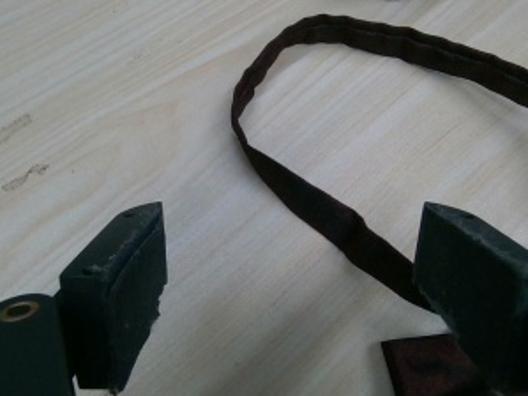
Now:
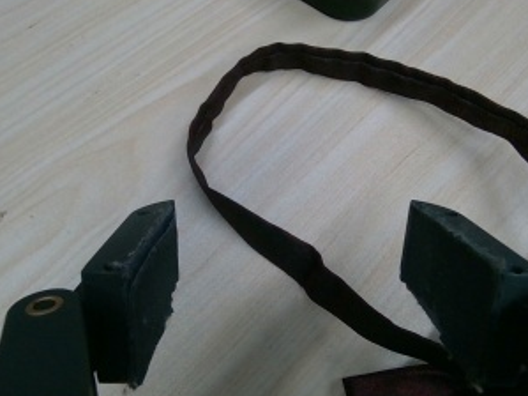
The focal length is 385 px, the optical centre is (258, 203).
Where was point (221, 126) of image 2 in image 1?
[262, 94]
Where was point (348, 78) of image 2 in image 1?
[390, 54]
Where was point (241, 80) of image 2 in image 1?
[282, 51]
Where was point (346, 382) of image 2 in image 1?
[386, 346]
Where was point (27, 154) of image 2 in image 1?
[70, 112]
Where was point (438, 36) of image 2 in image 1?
[482, 17]
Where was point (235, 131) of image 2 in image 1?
[277, 99]
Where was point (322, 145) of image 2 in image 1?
[363, 117]
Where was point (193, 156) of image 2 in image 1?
[236, 119]
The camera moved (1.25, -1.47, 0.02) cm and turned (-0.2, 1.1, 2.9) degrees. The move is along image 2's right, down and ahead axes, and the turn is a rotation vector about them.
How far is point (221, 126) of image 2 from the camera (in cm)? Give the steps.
Same point in image 1: (262, 94)
Lens distortion: small
Without the rotation = (262, 94) rotated by (0.2, -1.1, -2.9) degrees = (249, 93)
Parallax in y = 93 - 126 = -33 px
Pixels from centre = 93 - 203 = -110 px
Depth = (focal length * move down - pixels from centre * move ahead) / parallax = (385 * (-1.47) - (-110) * 0.02) / (-33) = (-565.95 - (-2.2)) / (-33) = -563.75 / (-33) = 17.1 cm
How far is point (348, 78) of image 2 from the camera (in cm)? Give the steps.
Same point in image 1: (390, 54)
Lens distortion: small
Without the rotation = (390, 54) rotated by (0.2, -1.1, -2.9) degrees = (374, 47)
Parallax in y = 47 - 78 = -31 px
Pixels from centre = 47 - 203 = -156 px
Depth = (focal length * move down - pixels from centre * move ahead) / parallax = (385 * (-1.47) - (-156) * 0.02) / (-31) = (-565.95 - (-3.12)) / (-31) = -562.83 / (-31) = 18.2 cm
